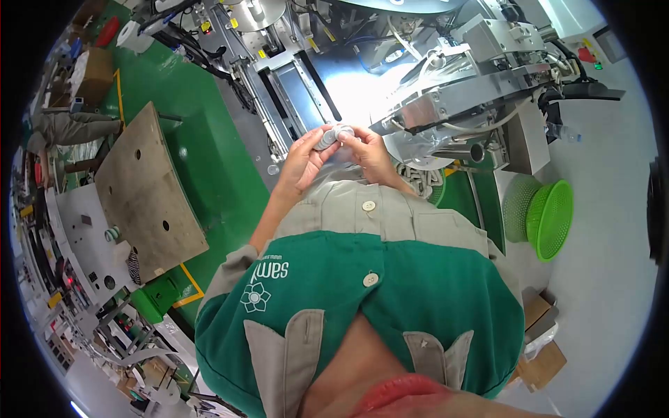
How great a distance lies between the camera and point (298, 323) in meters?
0.137

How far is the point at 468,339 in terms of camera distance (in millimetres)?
151

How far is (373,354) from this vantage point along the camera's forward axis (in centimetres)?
15.1

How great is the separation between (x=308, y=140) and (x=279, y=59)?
372mm

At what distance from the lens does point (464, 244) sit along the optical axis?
228 millimetres

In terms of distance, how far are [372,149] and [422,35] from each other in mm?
828

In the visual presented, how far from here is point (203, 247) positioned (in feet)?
3.656

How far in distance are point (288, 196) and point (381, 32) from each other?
582mm

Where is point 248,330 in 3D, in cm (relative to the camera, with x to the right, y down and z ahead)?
(-7.9, 10.6, 15.9)

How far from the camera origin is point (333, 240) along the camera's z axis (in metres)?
0.219

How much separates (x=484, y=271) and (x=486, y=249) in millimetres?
44

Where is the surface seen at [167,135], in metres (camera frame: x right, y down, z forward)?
(-1.573, -0.711, 1.417)

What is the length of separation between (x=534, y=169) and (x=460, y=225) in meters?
0.208

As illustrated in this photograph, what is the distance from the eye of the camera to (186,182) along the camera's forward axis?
4.572 feet

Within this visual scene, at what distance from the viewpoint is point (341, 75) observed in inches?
22.57

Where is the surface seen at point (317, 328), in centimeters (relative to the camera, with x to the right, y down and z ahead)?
(-1.4, 8.4, 14.0)

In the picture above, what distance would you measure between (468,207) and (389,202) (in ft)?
5.084

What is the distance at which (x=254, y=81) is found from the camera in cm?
54.4
